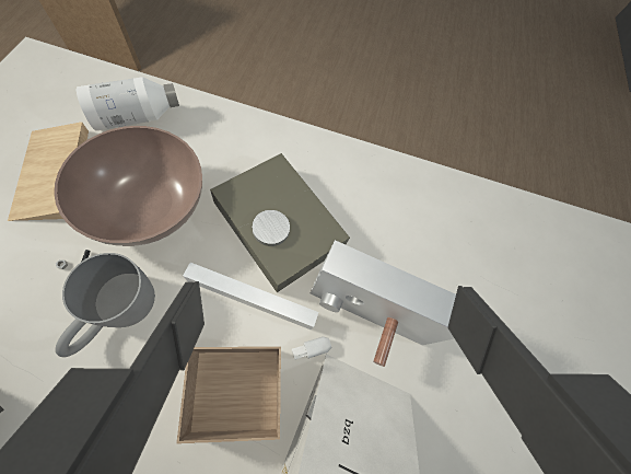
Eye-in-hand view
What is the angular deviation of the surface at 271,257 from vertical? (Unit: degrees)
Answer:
90°
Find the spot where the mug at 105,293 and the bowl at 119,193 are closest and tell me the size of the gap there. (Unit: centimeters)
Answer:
1 centimeter
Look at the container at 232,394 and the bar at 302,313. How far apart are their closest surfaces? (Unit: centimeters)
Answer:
3 centimeters
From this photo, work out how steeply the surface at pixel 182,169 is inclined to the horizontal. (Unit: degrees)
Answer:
50°
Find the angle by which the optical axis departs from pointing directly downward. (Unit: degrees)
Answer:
25°
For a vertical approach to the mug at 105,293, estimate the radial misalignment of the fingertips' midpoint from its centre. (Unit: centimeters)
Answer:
19 centimeters
